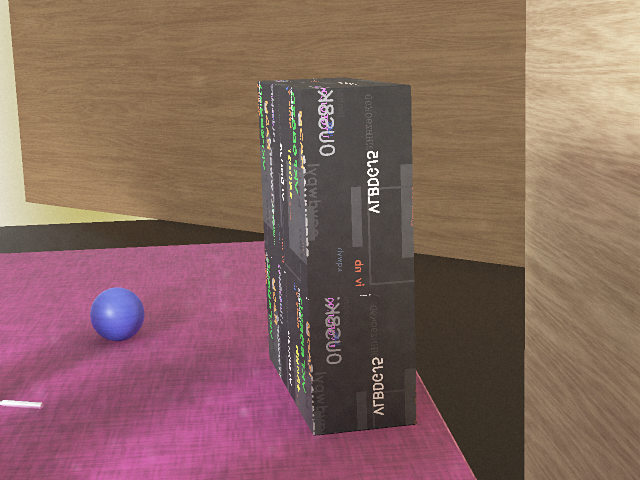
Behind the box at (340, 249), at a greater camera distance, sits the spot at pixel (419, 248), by 347.9 centimeters.
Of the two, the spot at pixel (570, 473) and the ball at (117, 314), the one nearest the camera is the ball at (117, 314).
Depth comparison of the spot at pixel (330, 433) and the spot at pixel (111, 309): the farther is the spot at pixel (111, 309).
